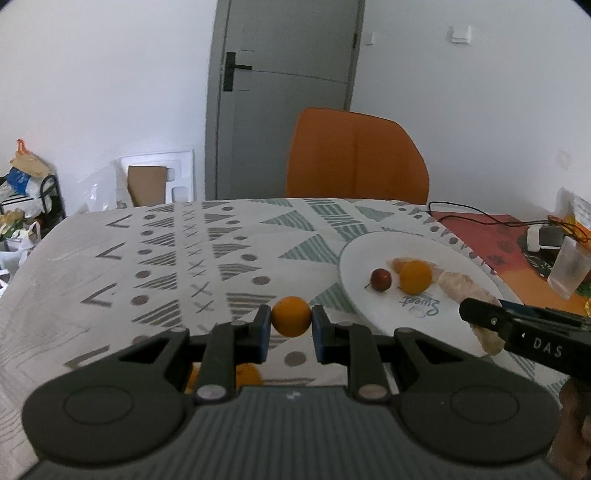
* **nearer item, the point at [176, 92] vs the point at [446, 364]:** The point at [446, 364]
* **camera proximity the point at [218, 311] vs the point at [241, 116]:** The point at [218, 311]
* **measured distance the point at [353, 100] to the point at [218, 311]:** 1.71 m
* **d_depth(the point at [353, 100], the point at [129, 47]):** 0.56 m
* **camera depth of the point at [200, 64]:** 1.21 m
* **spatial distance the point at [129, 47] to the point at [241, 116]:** 0.82 m
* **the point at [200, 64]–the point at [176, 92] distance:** 0.21 m
